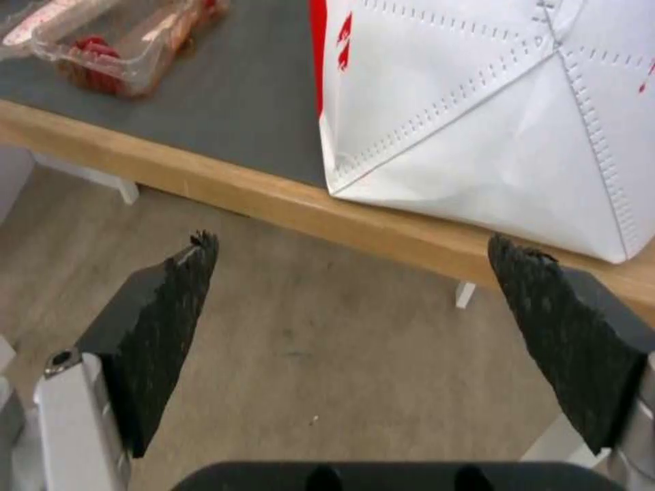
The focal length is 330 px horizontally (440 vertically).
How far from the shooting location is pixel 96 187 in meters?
1.428

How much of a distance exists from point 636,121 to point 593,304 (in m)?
0.129

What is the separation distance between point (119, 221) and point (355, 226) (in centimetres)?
141.3

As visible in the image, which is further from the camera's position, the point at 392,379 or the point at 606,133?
the point at 392,379

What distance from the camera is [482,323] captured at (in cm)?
121.5

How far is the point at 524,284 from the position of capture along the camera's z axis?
106 millimetres

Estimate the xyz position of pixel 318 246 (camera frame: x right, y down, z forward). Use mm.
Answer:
(-40, 1, 1303)

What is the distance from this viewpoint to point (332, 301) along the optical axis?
120.8 cm

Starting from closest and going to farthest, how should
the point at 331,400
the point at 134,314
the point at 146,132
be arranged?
1. the point at 134,314
2. the point at 146,132
3. the point at 331,400

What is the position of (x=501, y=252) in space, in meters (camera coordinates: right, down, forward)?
(0.062, 0.002, 0.119)

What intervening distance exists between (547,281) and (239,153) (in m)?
0.230

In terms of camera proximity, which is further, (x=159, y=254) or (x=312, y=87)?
(x=159, y=254)

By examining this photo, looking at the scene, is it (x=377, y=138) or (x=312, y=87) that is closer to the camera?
(x=377, y=138)

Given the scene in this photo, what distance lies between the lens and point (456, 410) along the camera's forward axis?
105.4 centimetres

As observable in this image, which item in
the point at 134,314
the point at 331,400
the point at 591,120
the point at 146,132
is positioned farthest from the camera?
the point at 331,400

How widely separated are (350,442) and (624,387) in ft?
3.298

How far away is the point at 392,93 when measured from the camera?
0.623 feet

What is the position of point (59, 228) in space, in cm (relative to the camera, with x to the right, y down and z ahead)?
(-106.7, -5.4, 131.0)

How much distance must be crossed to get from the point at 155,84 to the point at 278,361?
2.897 feet

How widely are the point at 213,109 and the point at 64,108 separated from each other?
0.121 metres

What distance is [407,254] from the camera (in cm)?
23.4

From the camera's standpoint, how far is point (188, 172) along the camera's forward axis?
254mm

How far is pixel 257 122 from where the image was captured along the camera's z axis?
292mm
